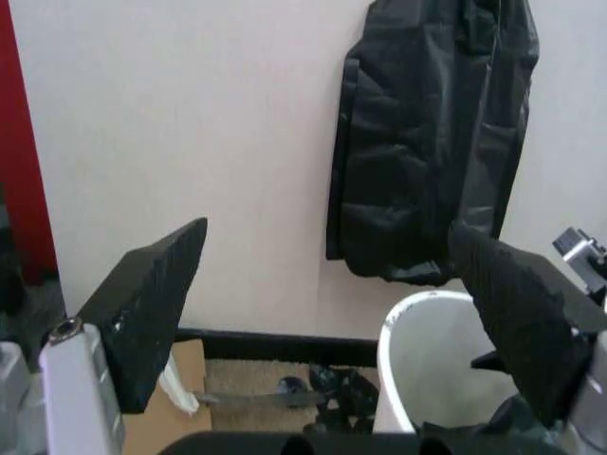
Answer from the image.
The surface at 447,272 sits 49 cm from the camera.
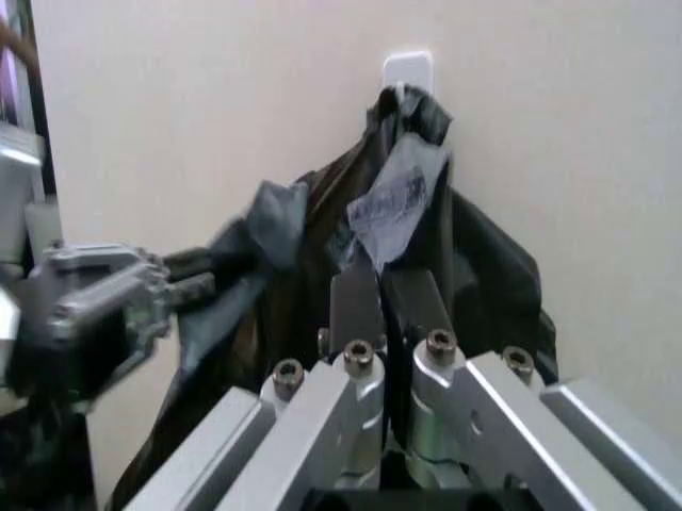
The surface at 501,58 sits 32 cm from the camera.
